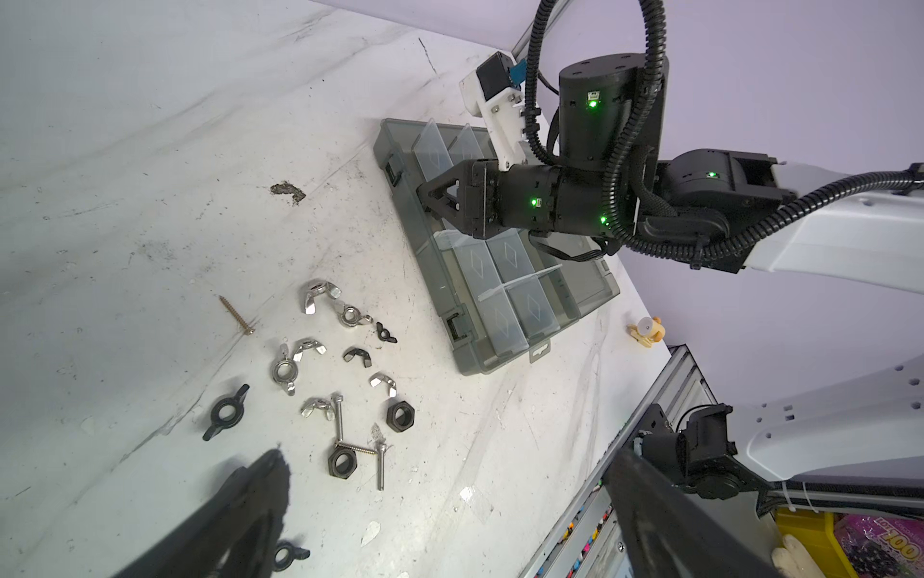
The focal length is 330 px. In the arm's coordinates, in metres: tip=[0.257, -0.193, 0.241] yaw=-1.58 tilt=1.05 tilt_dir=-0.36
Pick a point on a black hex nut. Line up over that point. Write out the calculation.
Black hex nut: pixel (399, 418)
Where the gripper would land: (308, 472)
Offset right in the image: about 0.075 m
Offset up in the image: about 0.043 m
Image right, in the arm's axes = (cos(yaw), sin(yaw)) = (cos(-1.58), sin(-1.58)) = (-0.009, -1.000)
Image up, in the arm's axes = (-sin(yaw), cos(yaw)) = (1.000, -0.009)
Move = offset right * image right + offset up * image up = 0.075 * (-0.009, -1.000) + 0.043 * (1.000, -0.009) = (0.042, -0.075) m
Goal = tip + move = (0.257, -0.193) + (0.042, -0.075) = (0.299, -0.268) m
Distance to move = sqrt(0.042^2 + (-0.075)^2) = 0.086 m
Already lined up (within 0.02 m)? 0.086 >= 0.02, so no
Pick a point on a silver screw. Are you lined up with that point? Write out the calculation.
Silver screw: pixel (338, 398)
Where the gripper would land: (308, 472)
Offset right in the image: about 0.014 m
Offset up in the image: about 0.054 m
Image right, in the arm's axes = (cos(yaw), sin(yaw)) = (cos(-1.58), sin(-1.58)) = (-0.009, -1.000)
Image up, in the arm's axes = (-sin(yaw), cos(yaw)) = (1.000, -0.009)
Move = offset right * image right + offset up * image up = 0.014 * (-0.009, -1.000) + 0.054 * (1.000, -0.009) = (0.054, -0.014) m
Goal = tip + move = (0.257, -0.193) + (0.054, -0.014) = (0.311, -0.207) m
Distance to move = sqrt(0.054^2 + (-0.014)^2) = 0.056 m
Lined up (within 0.02 m)? 0.056 >= 0.02, so no
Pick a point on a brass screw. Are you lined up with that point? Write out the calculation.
Brass screw: pixel (248, 330)
Where the gripper would land: (308, 472)
Offset right in the image: about -0.068 m
Offset up in the image: about 0.099 m
Image right, in the arm's axes = (cos(yaw), sin(yaw)) = (cos(-1.58), sin(-1.58)) = (-0.009, -1.000)
Image up, in the arm's axes = (-sin(yaw), cos(yaw)) = (1.000, -0.009)
Move = offset right * image right + offset up * image up = -0.068 * (-0.009, -1.000) + 0.099 * (1.000, -0.009) = (0.100, 0.067) m
Goal = tip + move = (0.257, -0.193) + (0.100, 0.067) = (0.357, -0.126) m
Distance to move = sqrt(0.100^2 + 0.067^2) = 0.120 m
Lined up (within 0.02 m)? 0.120 >= 0.02, so no
